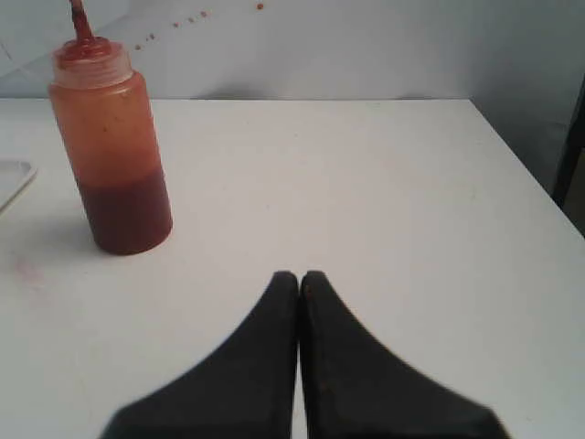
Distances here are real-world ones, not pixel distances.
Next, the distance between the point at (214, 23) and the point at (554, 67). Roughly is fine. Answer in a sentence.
That's roughly 0.51 m.
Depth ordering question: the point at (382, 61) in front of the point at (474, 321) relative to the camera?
No
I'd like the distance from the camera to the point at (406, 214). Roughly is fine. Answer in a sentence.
I'd say 0.46 m.
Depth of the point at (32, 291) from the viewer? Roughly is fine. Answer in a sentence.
I'd estimate 0.37 m.
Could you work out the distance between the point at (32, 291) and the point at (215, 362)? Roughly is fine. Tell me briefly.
approx 0.36 m
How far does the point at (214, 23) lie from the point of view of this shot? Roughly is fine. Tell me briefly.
Approximately 0.67 m.
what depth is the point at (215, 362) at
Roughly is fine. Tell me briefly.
Roughly 0.07 m.
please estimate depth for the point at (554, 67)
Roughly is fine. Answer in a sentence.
It's 0.68 m away.
